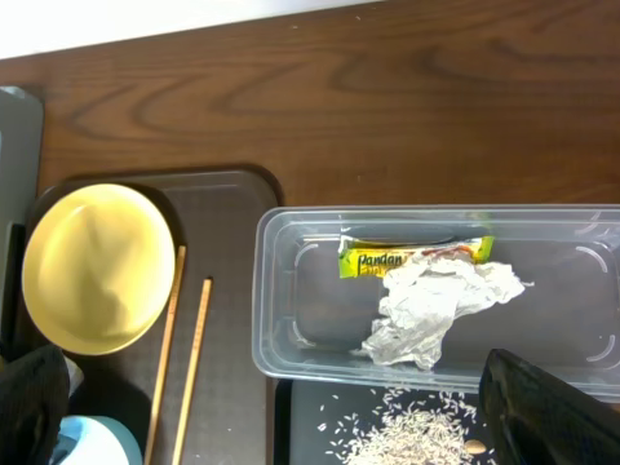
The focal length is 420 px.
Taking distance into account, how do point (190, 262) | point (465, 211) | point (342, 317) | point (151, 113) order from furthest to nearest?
point (151, 113)
point (190, 262)
point (342, 317)
point (465, 211)

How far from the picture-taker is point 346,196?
44.1 cm

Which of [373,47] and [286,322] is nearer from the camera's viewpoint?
[286,322]

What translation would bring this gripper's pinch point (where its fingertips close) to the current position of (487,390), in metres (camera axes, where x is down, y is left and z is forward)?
(0.001, -0.049, 0.004)

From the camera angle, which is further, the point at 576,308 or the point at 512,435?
the point at 576,308

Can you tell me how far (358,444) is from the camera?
39.5 cm

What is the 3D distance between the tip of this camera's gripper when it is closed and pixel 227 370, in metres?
0.350

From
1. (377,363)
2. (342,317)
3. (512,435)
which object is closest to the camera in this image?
(512,435)

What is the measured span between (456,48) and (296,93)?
175mm

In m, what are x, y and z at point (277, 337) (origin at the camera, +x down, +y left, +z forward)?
(0.091, 0.029, 0.361)

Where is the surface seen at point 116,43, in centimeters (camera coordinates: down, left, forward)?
(-24.3, 24.7, 51.1)

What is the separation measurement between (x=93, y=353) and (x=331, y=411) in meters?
0.254

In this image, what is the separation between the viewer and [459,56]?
456mm

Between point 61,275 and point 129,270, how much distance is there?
87 millimetres

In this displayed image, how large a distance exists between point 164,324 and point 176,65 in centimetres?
30.8

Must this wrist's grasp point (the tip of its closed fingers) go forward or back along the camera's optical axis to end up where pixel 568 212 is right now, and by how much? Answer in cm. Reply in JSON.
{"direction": "forward", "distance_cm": 23.4}

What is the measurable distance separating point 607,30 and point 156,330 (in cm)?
55.1

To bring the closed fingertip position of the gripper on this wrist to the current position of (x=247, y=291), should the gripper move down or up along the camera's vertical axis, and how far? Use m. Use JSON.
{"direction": "down", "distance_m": 0.027}

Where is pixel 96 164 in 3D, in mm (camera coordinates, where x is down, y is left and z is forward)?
(-82, 258, 482)

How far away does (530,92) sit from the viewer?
440 millimetres

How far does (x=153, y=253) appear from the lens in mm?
450

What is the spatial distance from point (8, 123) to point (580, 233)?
597 mm

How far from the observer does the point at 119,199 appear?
45.6cm

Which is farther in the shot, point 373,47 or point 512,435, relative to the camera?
point 373,47

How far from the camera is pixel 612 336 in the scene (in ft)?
1.269

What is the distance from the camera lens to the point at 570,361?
38.7cm

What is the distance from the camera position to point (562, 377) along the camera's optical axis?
0.377m
